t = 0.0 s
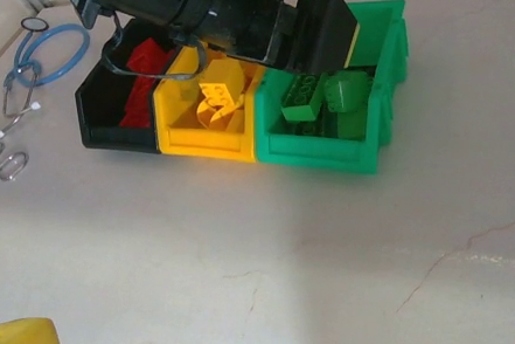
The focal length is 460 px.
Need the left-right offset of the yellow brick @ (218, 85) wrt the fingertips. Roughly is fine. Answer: 0.07 m to the left
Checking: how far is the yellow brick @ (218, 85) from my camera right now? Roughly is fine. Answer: 0.47 m
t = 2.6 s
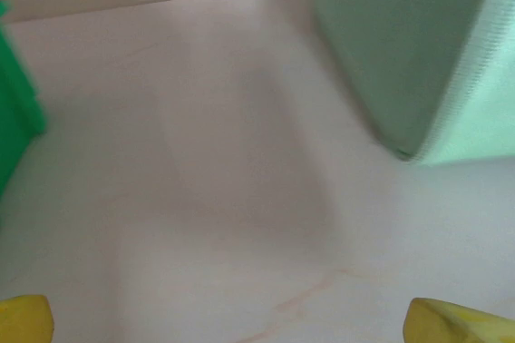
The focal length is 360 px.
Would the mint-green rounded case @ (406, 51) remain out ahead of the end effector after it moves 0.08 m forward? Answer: yes
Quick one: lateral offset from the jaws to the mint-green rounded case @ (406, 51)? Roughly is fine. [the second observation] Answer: 0.09 m to the right
